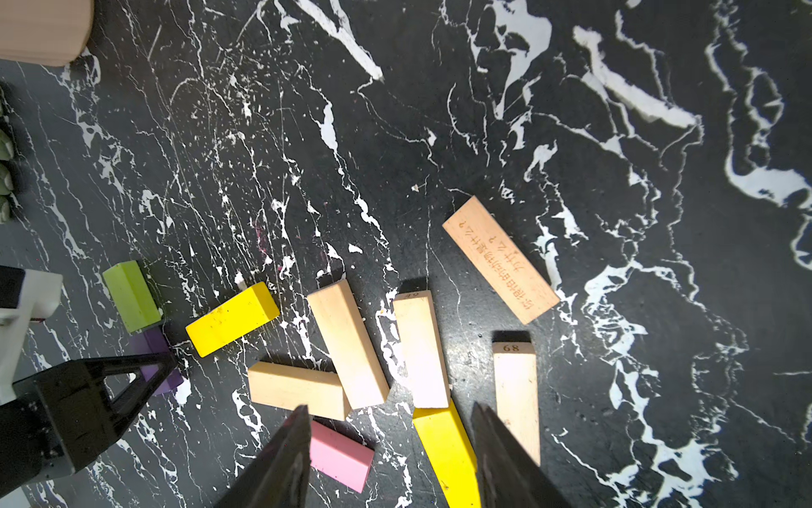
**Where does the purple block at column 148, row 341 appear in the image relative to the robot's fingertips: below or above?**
above

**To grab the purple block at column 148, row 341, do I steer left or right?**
left

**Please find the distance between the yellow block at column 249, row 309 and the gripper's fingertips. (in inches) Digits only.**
7.0

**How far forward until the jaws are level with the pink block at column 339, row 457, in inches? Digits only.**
3.0

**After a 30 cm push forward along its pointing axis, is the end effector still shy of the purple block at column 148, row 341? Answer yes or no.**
no

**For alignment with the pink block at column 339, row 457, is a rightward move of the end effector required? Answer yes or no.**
no

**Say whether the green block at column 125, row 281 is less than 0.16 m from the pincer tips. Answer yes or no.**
no

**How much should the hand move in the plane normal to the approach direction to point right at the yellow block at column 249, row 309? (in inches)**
4.6 left and 1.9 down

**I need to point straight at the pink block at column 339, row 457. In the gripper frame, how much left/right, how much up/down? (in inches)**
1.8 left and 5.9 down

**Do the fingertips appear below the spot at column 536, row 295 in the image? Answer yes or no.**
yes

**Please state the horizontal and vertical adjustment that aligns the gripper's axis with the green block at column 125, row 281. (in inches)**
9.9 left and 1.9 down

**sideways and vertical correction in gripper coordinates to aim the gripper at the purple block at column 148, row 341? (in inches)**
9.4 left and 4.0 down

